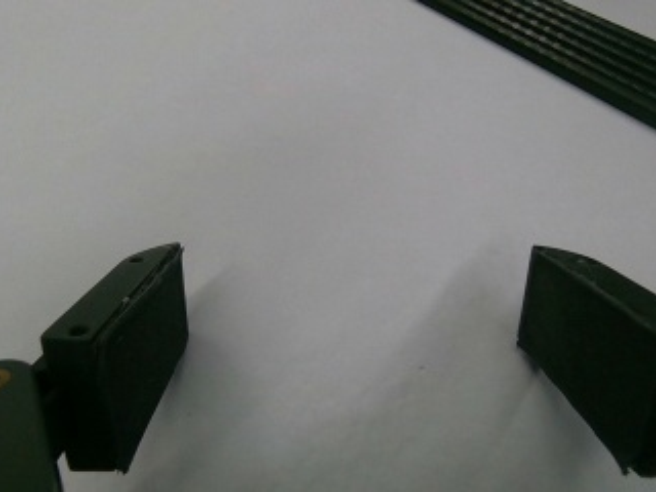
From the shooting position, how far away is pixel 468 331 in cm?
10.2

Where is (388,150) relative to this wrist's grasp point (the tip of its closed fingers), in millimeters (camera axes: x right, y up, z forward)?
(10, 33, 14)

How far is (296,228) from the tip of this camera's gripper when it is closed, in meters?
0.02

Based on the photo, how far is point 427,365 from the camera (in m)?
0.10

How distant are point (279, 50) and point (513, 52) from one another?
77mm

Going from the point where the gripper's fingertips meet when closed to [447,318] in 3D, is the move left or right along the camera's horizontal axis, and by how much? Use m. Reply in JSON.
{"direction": "right", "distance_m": 0.021}

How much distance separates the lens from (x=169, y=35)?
0.489 ft

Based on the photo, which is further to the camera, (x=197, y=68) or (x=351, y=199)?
(x=197, y=68)

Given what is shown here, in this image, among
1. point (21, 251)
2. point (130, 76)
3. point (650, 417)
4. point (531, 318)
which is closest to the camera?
point (650, 417)

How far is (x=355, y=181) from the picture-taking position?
12.1cm

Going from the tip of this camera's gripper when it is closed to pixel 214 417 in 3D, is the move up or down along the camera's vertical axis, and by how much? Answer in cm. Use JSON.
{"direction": "down", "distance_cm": 3.0}

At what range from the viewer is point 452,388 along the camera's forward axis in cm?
9.6

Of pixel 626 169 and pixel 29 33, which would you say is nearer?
pixel 626 169

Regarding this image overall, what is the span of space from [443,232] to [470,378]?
3.6 centimetres

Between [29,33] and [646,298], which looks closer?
[646,298]

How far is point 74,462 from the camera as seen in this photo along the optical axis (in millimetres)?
62

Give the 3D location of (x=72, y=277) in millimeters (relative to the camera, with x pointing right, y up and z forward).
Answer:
(-63, -8, 106)

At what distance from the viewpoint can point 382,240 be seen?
0.369 ft

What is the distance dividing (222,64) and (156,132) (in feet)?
0.11

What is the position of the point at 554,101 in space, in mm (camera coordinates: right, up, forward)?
(69, 44, 137)

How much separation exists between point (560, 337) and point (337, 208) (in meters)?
0.06

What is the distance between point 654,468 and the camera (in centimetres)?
6.3

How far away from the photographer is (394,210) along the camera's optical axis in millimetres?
117

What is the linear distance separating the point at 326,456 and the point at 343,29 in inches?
5.20

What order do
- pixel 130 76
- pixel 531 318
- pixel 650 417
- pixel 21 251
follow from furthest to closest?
pixel 130 76, pixel 21 251, pixel 531 318, pixel 650 417

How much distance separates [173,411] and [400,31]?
0.444 feet

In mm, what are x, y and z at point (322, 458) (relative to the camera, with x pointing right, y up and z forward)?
(-1, -43, 89)
